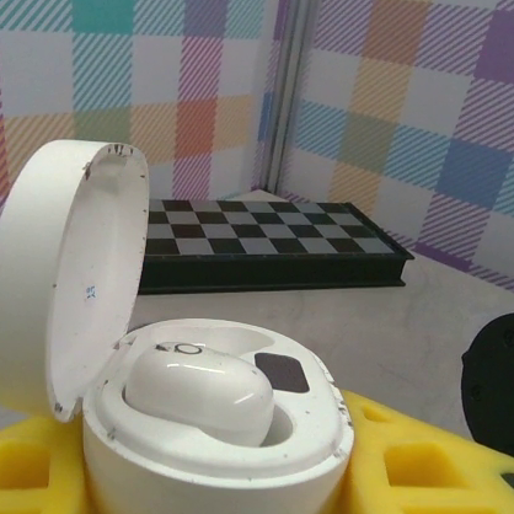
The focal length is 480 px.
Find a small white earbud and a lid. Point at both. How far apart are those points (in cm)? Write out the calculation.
Small white earbud: pixel (198, 386), depth ≈ 6.6 cm
Lid: pixel (47, 239), depth ≈ 6.4 cm
Difference in the image plane ≈ 2.8 cm
Depth difference = 6.6 - 6.4 = 0.2 cm
Total distance = √(difference in the image plane² + depth difference²) = √(2.8² + 0.2²) = 2.8 cm
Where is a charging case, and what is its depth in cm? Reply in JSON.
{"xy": [143, 458], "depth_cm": 6.1}
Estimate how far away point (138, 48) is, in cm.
61.3
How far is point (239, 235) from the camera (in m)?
0.61
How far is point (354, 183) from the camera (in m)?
0.85
